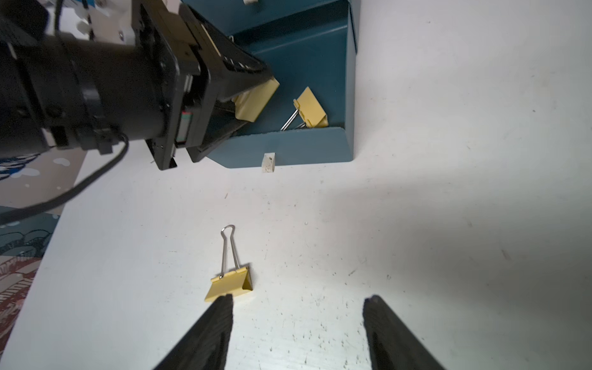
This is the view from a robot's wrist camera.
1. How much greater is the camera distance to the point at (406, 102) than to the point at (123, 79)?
120 mm.
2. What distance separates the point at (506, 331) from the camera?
158 mm.
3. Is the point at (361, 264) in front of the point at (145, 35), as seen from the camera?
No.
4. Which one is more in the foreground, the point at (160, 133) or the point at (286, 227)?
The point at (160, 133).
